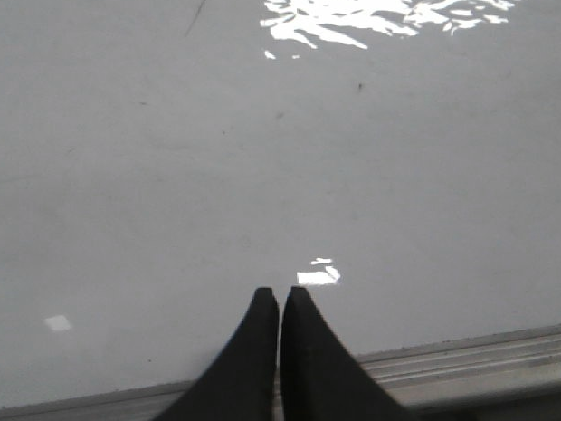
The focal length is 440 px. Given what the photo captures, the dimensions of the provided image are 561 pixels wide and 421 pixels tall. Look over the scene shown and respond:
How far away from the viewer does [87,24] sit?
16.9 centimetres

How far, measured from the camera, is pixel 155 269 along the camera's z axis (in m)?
0.162

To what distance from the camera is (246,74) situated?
168 mm

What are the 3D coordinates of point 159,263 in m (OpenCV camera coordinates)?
(-0.044, 0.019, 0.162)

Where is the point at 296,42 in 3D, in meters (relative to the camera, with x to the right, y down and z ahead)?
(0.006, -0.064, 0.169)

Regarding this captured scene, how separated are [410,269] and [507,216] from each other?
0.134 ft

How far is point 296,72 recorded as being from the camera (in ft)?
0.552

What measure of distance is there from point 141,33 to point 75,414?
0.138 metres

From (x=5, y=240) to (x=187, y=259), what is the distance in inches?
2.56

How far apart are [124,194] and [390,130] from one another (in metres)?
0.101

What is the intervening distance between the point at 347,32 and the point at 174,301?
119 millimetres

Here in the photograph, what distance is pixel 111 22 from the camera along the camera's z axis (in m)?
0.169

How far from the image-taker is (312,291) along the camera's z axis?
6.39 inches

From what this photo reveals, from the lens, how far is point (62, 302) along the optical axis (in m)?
0.160

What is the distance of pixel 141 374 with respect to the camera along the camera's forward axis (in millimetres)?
159

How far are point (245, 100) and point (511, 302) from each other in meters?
0.122

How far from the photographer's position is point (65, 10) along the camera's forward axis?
169mm

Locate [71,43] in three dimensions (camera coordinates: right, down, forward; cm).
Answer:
(-7.9, -6.3, 16.8)
